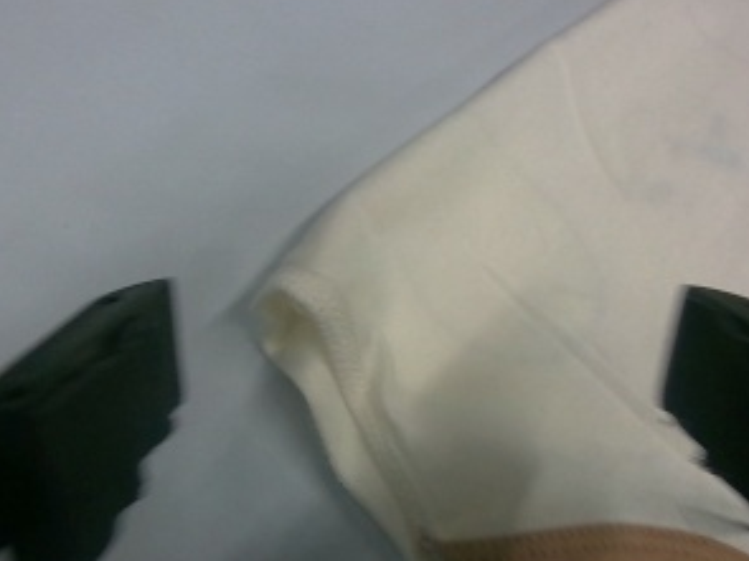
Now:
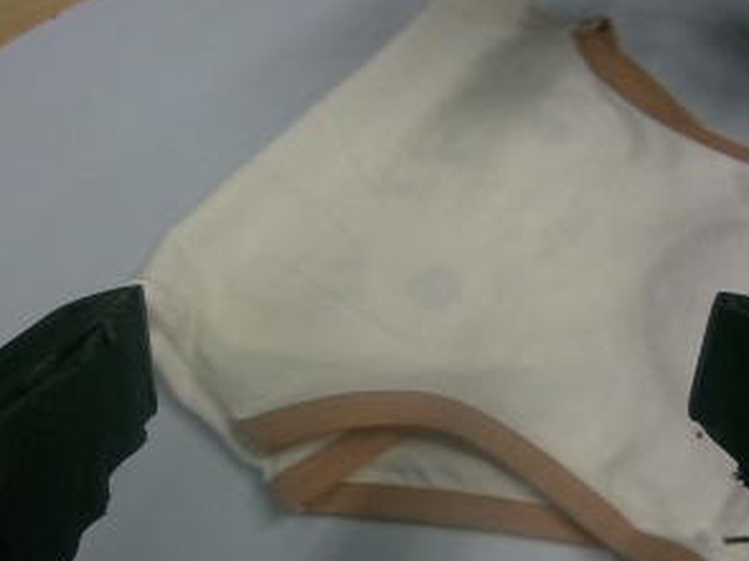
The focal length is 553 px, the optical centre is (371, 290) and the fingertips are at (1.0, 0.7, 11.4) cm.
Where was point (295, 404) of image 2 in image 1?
[527, 533]
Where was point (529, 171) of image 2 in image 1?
out of view
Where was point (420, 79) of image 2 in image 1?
[683, 36]
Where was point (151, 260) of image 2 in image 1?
[316, 239]
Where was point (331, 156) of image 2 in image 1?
[566, 121]
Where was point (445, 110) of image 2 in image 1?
[715, 87]
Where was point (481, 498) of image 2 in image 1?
out of view
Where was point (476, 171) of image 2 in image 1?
out of view
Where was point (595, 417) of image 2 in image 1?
out of view
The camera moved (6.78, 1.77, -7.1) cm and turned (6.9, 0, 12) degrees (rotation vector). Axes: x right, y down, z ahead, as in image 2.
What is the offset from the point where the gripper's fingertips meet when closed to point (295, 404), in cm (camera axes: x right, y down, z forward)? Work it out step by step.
Match in image 1: (527, 533)
Lens distortion: small
Without the rotation = (527, 533) rotated by (-6.9, 0, -12) degrees = (593, 576)
Disparity in x = 593 − 295 = 298 px
Pixels from centre = 593 − 371 = 222 px
Depth = (focal length × move right − pixels from centre × move ahead) / disparity = (553 × 6.78 − 222 × (-7.1)) / 298 = (3749.34 − (-1576.2)) / 298 = 5325.54 / 298 = 17.9 cm
Right of the camera = (x − centre x) × depth / focal length = (295 − 371) × 17.9 / 553 = -2.5 cm
Down from the camera = (y − centre y) × depth / focal length = (404 − 290) × 17.9 / 553 = 3.7 cm
From the fingertips = (right, down, depth) − fingertips = (-2.5, 3.7, 17.9) − (1.0, 0.7, 11.4) = (-3.5, 3.0, 6.5) cm
If I closed now, would that point be between the fingertips? no
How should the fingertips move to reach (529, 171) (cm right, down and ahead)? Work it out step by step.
Match in image 1: out of view, so can't triangulate
Depth ≈ 25.1 cm
Right of the camera = (x − centre x) × depth / focal length = (529 − 371) × 25.1 / 553 = 7.2 cm
Down from the camera = (y − centre y) × depth / focal length = (171 − 290) × 25.1 / 553 = -5.4 cm
From the fingertips = (right, down, depth) − fingertips = (7.2, -5.4, 25.1) − (1.0, 0.7, 11.4) = (6.2, -6.1, 13.7) cm
If I closed now, would that point be between the fingertips? no
